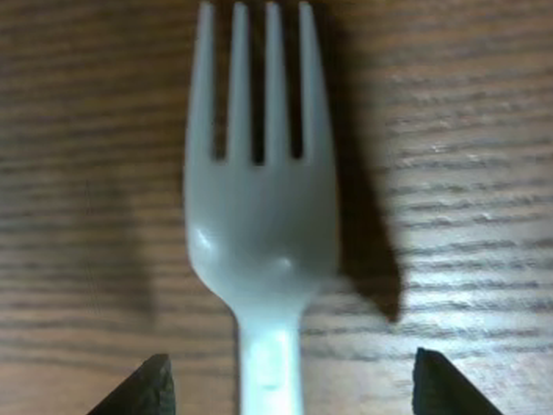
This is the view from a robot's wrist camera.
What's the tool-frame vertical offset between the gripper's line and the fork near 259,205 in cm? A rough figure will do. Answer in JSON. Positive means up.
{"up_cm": 3}
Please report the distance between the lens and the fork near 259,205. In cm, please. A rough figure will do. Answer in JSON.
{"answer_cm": 9}
